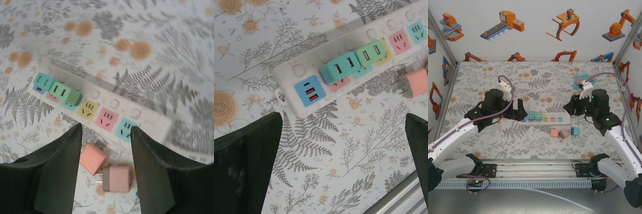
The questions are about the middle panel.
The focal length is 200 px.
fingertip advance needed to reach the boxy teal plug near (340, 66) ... 96 mm
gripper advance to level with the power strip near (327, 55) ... 140 mm
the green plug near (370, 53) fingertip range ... 132 mm
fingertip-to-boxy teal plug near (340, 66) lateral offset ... Left by 3 mm
